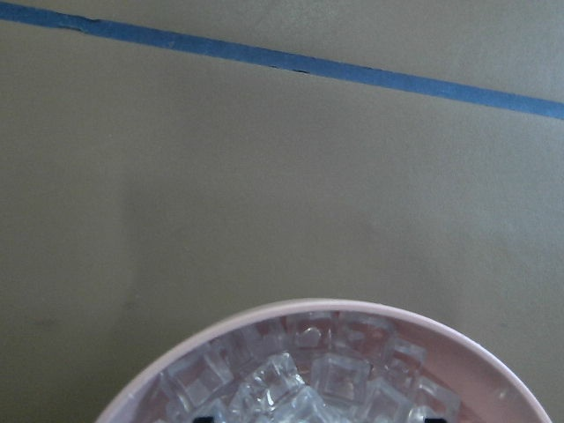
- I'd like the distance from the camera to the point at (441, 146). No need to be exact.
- The depth is 10 in.
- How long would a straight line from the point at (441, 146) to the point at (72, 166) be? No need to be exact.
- About 9 in apart.
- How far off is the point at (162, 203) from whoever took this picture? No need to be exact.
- It's roughly 9 in from the lens.
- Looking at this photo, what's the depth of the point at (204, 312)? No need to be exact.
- Estimated at 9 in.
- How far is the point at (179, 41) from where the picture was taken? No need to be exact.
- It's about 9 in away.
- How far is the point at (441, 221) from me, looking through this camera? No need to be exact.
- It's roughly 10 in from the lens.
